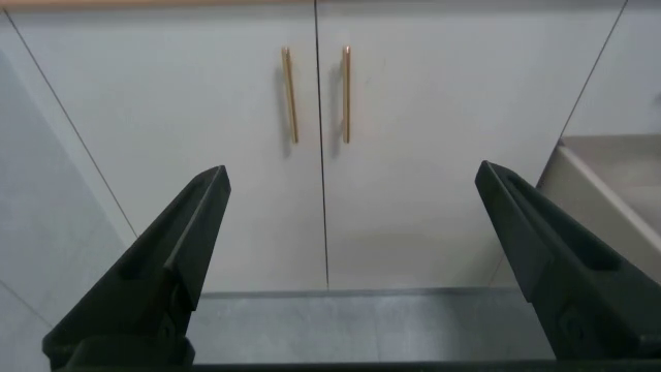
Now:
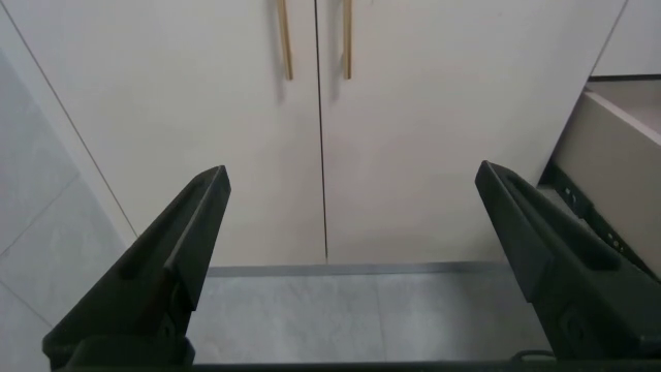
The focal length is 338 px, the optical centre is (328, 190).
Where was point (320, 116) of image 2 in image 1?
[322, 168]
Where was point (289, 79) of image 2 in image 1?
[295, 141]
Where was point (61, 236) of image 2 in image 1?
[90, 275]
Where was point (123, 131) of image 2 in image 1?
[145, 182]
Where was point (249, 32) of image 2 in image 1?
[259, 104]
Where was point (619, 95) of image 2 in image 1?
[589, 149]
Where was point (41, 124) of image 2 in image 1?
[73, 178]
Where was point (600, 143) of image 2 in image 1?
[571, 194]
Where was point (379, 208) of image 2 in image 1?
[376, 242]
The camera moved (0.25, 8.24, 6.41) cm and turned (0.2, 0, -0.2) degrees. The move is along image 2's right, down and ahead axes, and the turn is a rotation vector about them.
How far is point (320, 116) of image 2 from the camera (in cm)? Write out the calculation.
In image 1: (322, 168)
Lens distortion: small
Corrected for the turn = (322, 168) rotated by (-0.2, 0, 0.2) degrees = (322, 169)
Disparity in y = 169 - 116 = 53 px
Pixels from centre = 169 - 190 = -21 px
Depth = (focal length * move down - pixels from centre * move ahead) / disparity = (338 * 8.24 - (-21) * 6.41) / 53 = (2785.12 - (-134.61)) / 53 = 2919.73 / 53 = 55.1 cm
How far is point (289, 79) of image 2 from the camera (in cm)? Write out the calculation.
In image 1: (295, 141)
Lens distortion: small
Corrected for the turn = (295, 141) rotated by (-0.2, 0, 0.2) degrees = (295, 142)
Disparity in y = 142 - 79 = 63 px
Pixels from centre = 142 - 190 = -48 px
Depth = (focal length * move down - pixels from centre * move ahead) / disparity = (338 * 8.24 - (-48) * 6.41) / 63 = (2785.12 - (-307.68)) / 63 = 3092.8 / 63 = 49.1 cm
